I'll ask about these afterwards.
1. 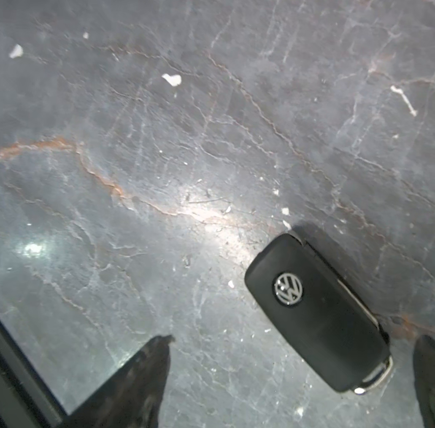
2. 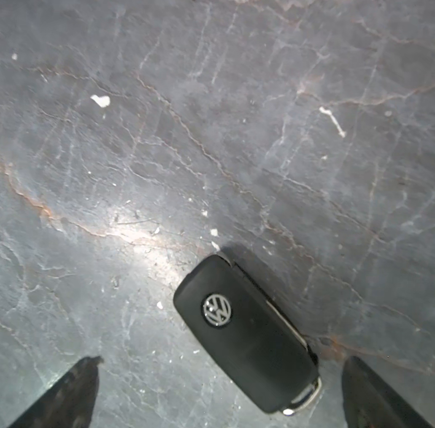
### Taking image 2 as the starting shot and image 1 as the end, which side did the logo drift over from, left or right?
left

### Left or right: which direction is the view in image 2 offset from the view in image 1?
right

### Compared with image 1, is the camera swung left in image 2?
no

